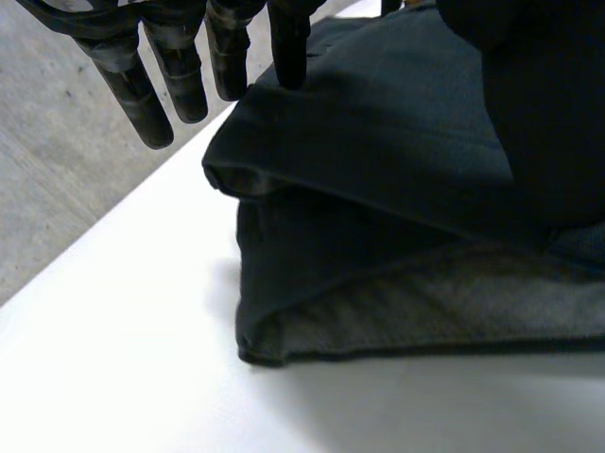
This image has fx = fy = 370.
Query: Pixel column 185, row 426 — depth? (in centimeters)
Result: 22 centimeters
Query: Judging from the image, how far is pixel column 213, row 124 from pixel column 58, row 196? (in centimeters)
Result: 25 centimeters
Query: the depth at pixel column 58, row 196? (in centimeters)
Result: 51 centimeters
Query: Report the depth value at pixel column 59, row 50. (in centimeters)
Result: 50 centimeters
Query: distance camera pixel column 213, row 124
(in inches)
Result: 24 inches
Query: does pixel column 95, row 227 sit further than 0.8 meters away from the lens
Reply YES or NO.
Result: NO
